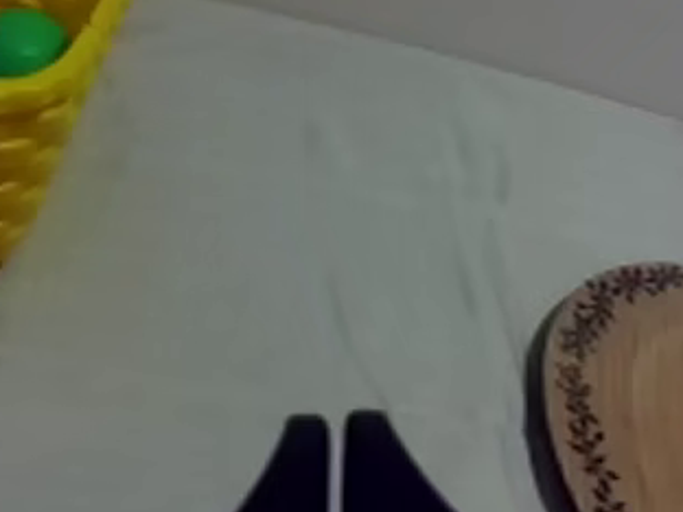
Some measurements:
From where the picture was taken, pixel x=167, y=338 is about 36 centimetres away.
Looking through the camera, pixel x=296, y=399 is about 35 centimetres away.
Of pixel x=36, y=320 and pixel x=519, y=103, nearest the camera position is pixel x=36, y=320.
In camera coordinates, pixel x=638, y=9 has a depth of 65 centimetres.
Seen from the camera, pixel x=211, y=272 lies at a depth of 40 centimetres.
